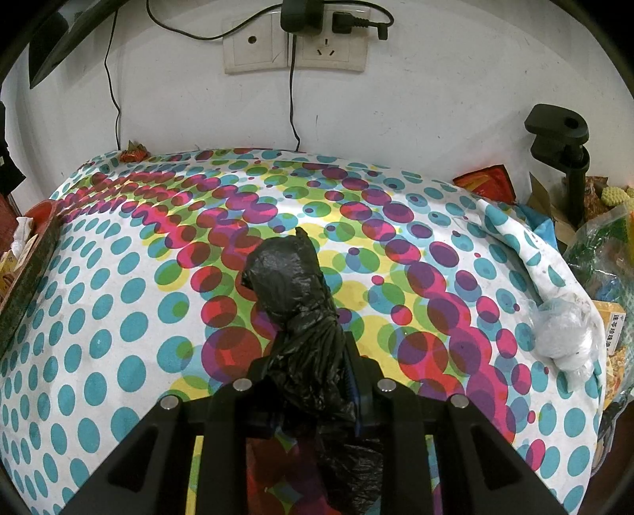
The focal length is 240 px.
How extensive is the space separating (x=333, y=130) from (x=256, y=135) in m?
0.104

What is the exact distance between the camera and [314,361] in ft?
0.304

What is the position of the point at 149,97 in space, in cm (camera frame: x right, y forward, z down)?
(-26.2, 24.6, -28.4)

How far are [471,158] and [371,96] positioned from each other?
0.143 meters

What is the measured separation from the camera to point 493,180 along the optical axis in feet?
0.733

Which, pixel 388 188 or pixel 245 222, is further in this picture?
pixel 388 188

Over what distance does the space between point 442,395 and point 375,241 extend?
0.403 ft

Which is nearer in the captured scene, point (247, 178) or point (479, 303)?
point (479, 303)

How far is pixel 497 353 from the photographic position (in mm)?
121

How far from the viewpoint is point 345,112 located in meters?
0.237

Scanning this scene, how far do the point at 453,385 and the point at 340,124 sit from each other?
0.929 ft

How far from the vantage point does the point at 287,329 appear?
0.358ft

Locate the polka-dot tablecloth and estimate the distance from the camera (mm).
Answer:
(119,317), 134 mm

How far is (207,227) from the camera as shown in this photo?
19.5 cm

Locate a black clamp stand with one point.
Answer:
(563, 151)

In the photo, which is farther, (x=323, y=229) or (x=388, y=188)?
(x=388, y=188)

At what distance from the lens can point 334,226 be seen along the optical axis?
19.5cm

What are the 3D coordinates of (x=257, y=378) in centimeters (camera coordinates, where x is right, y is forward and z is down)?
(-2.0, 8.3, 3.9)

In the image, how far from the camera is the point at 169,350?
12.3cm
